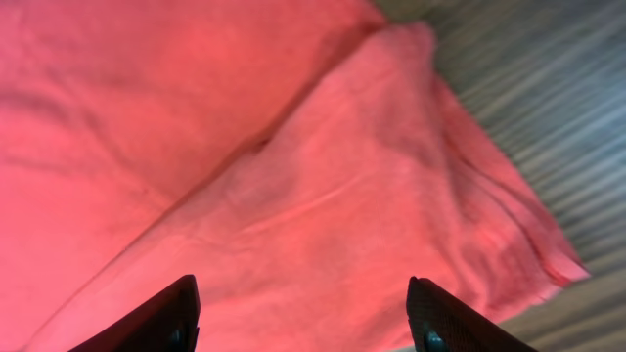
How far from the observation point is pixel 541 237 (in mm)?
158

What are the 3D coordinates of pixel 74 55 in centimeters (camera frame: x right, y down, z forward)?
(-13.4, -6.8, 17.9)

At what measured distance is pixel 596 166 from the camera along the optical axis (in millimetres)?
143

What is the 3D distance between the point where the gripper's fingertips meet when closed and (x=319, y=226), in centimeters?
8.8

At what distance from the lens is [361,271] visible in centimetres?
18.7

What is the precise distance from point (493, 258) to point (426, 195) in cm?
5.0

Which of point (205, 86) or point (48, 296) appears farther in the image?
point (48, 296)

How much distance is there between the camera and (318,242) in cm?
18.6

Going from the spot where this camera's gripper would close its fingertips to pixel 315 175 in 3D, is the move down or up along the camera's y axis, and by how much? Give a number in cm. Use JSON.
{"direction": "up", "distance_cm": 3.5}

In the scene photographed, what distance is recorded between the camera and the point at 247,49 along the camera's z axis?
6.21 inches

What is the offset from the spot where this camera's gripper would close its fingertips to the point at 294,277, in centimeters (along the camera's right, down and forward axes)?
(-0.9, 2.9, 10.4)

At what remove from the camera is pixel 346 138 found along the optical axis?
16.2 centimetres

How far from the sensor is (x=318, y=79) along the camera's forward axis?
0.156m

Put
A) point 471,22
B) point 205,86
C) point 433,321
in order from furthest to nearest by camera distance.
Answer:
point 205,86
point 471,22
point 433,321

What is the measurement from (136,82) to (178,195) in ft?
0.227

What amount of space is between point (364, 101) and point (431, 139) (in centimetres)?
3.8

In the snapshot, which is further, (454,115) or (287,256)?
(287,256)

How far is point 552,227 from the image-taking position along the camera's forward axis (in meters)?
0.155

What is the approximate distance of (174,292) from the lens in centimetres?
7.9

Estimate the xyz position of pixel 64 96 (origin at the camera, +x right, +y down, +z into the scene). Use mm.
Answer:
(-149, -48, 190)

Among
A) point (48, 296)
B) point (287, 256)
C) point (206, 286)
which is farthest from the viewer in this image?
point (48, 296)

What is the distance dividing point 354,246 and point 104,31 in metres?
0.182

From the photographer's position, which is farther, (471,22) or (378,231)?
(378,231)

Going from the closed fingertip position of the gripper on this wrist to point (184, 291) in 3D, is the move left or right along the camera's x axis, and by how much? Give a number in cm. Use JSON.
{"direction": "left", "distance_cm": 3.3}

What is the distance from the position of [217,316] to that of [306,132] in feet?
0.493

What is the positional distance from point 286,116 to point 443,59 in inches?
3.12

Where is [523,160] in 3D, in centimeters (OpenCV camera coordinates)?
(10.1, -0.7, 14.8)
